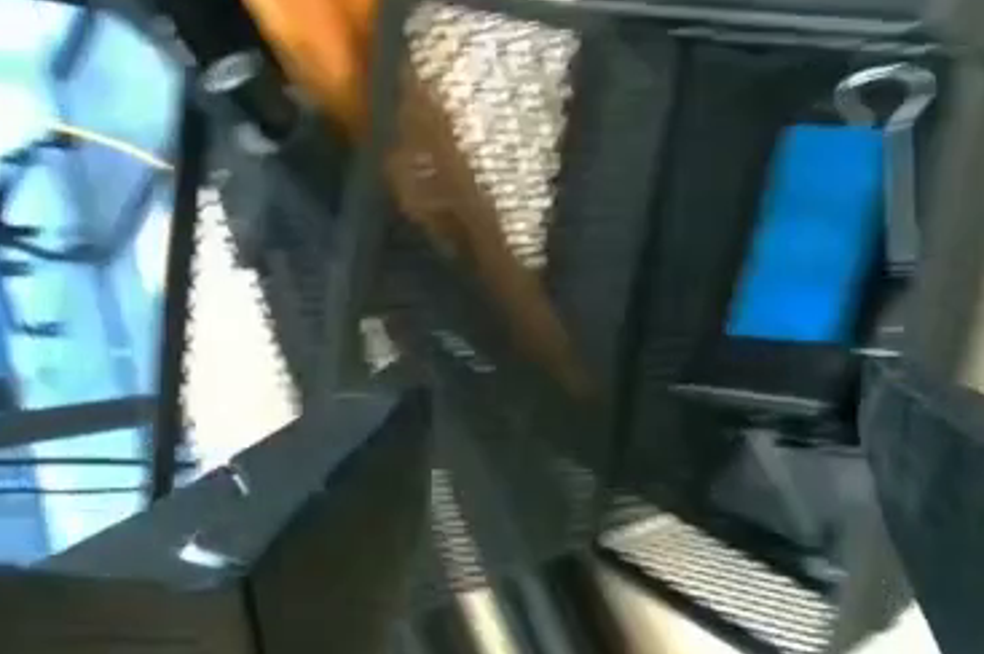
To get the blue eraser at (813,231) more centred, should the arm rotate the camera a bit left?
No.
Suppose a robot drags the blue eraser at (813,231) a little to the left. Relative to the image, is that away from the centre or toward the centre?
Toward the centre.
